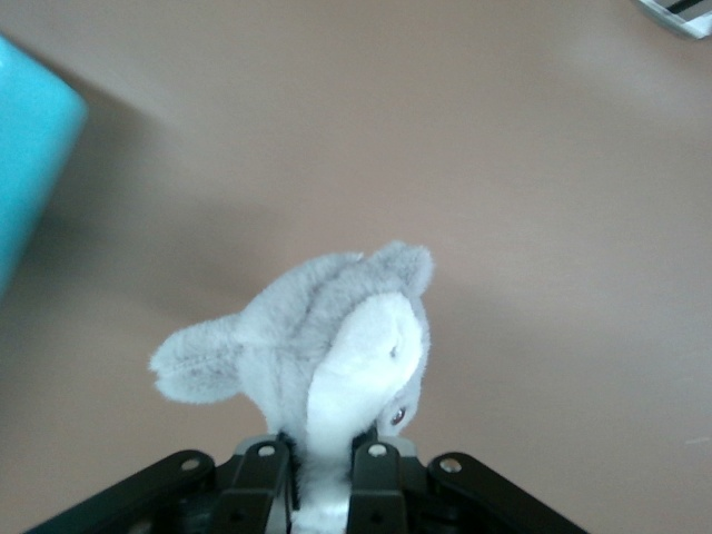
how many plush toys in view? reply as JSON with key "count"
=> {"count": 1}
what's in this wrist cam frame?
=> A black two-jaw gripper is at the bottom edge with a grey and white plush toy at its jaws, above a plain beige surface with a bright blue object at the left edge.
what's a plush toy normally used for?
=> playing or cuddling
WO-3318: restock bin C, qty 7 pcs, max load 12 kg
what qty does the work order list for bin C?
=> 7 pcs
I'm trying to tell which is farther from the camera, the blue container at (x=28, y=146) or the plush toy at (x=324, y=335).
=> The blue container.
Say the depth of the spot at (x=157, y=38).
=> Approx. 30.1 cm.
